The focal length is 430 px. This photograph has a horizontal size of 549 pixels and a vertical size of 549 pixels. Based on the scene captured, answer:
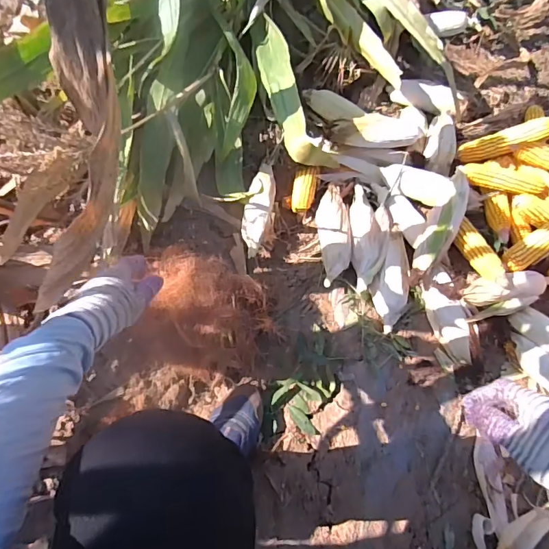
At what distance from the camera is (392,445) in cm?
69.7

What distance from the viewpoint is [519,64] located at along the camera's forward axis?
0.996 meters

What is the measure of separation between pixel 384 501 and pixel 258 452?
21.5 centimetres

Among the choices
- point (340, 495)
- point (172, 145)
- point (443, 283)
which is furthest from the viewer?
point (172, 145)

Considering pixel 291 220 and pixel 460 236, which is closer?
pixel 460 236

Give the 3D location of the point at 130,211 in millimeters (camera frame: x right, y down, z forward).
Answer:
(-245, -109, 792)

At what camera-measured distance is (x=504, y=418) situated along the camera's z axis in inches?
13.44

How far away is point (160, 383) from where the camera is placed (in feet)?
2.418

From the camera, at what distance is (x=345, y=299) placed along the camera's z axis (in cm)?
80.2

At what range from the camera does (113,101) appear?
30.3 cm

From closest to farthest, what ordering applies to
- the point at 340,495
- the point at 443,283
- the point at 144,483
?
1. the point at 144,483
2. the point at 340,495
3. the point at 443,283

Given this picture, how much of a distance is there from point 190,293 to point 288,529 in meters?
0.392

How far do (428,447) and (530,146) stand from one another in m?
0.614

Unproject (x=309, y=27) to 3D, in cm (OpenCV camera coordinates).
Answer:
(8.7, -57.0, 100.5)

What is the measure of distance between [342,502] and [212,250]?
0.497 metres

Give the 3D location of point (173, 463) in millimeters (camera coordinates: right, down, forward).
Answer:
(-66, 127, 299)

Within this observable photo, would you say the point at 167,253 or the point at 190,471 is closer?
the point at 190,471

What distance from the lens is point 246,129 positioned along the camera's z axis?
2.921ft

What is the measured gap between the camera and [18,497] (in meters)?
0.317

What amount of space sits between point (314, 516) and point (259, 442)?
141 millimetres

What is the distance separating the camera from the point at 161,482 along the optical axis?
0.293 meters

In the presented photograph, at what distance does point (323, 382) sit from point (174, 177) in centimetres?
46.7

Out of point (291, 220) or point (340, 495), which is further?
point (291, 220)
